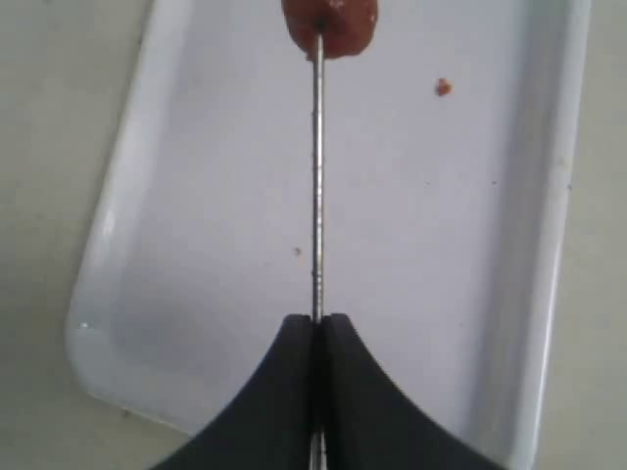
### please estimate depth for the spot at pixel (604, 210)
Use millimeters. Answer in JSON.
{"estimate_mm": 155}

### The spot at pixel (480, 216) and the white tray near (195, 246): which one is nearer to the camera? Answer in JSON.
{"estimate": "spot at pixel (480, 216)"}

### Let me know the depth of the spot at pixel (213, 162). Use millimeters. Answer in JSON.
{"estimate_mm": 217}

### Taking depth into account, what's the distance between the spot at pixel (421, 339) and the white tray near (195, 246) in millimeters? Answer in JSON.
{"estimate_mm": 103}

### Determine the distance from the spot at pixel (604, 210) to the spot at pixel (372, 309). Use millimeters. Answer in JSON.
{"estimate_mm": 83}

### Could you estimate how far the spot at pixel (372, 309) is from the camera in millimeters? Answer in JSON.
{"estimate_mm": 177}

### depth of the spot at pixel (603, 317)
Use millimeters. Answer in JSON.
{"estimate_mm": 150}

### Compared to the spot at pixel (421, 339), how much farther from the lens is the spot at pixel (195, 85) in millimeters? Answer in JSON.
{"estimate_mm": 61}

